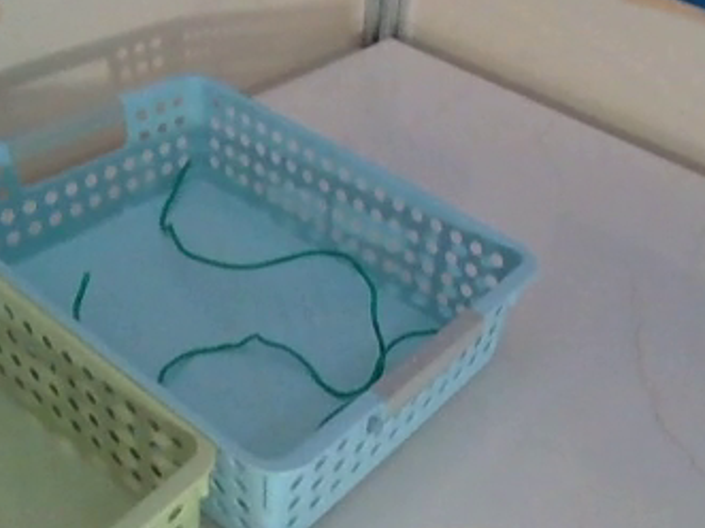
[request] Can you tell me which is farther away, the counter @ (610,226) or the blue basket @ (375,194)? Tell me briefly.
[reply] Of the two, the counter @ (610,226) and the blue basket @ (375,194), the farther is the counter.
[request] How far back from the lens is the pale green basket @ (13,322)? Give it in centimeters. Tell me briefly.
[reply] From where the picture was taken, the pale green basket @ (13,322) is about 42.1 cm away.
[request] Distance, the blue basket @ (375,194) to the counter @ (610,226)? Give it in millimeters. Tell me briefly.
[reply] Measured in 3D, the distance from the blue basket @ (375,194) to the counter @ (610,226) is 216 mm.
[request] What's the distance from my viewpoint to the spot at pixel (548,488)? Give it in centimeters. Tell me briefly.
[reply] Relative to the camera, the spot at pixel (548,488) sits at a depth of 43.7 cm.
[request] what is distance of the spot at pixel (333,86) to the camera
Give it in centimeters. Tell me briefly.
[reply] Measured from the camera, the spot at pixel (333,86) is 77.3 cm away.
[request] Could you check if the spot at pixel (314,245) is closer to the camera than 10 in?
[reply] nope
